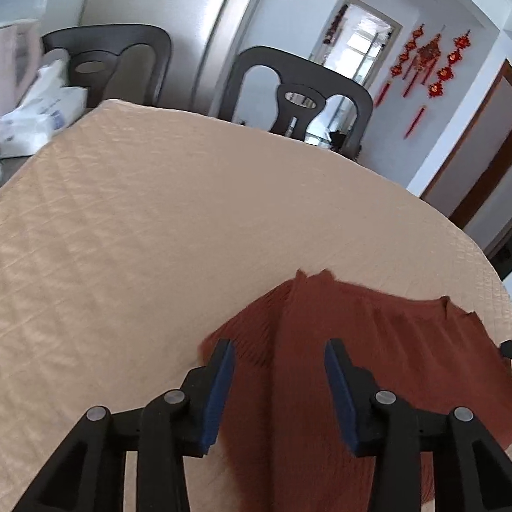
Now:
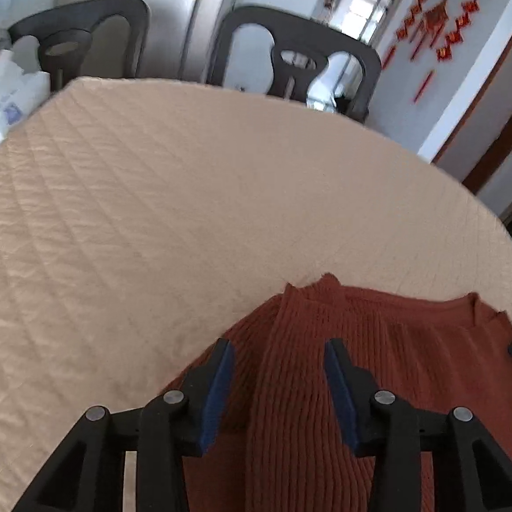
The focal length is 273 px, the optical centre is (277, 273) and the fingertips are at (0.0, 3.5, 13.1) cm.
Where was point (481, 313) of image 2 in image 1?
[453, 313]
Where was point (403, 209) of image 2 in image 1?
[387, 229]
